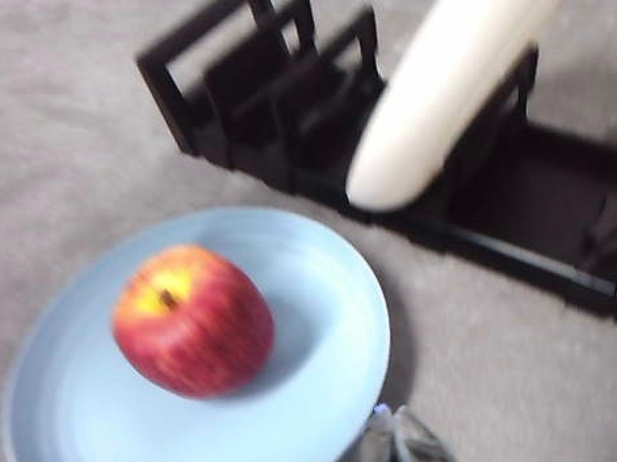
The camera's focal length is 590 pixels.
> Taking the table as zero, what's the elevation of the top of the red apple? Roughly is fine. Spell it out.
Seven centimetres.
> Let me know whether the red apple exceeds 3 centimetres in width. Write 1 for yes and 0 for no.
1
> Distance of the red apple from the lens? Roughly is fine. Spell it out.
Twenty-seven centimetres.
